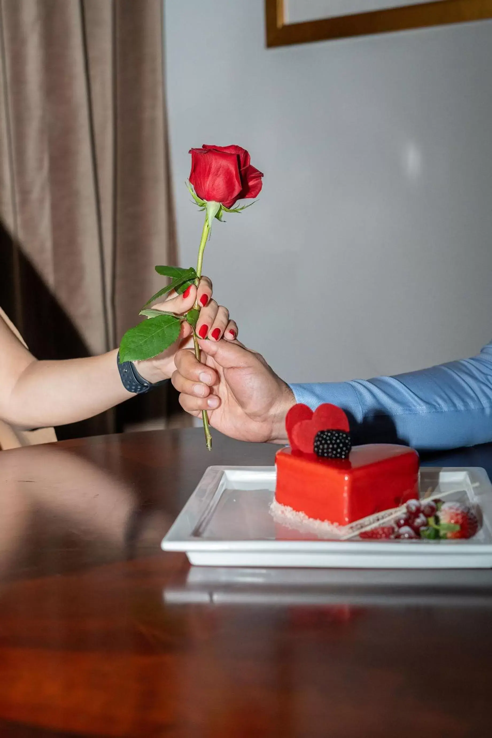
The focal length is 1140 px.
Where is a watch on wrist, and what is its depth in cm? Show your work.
Pixel: (135, 378)
Opposite edges: (116, 359), (152, 389)
Size in pixels = √((152 − 116)² + (389 − 359)²) = 47 px
Physical size ≈ 4.8 cm
Depth = focal length × physical size / size in pixels = 1140 × 4.8 / 47 = 116.4 cm
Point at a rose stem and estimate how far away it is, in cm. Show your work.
Pixel: (195, 340)
Opposite edges: (206, 218), (209, 449)
Size in pixels = √((209 − 206)² + (449 − 218)²) = 231 px
Physical size ≈ 17.6 cm
Depth = focal length × physical size / size in pixels = 1140 × 17.6 / 231 = 86.9 cm
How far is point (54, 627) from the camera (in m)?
0.684
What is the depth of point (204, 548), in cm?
73.7
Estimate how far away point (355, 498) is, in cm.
76.7
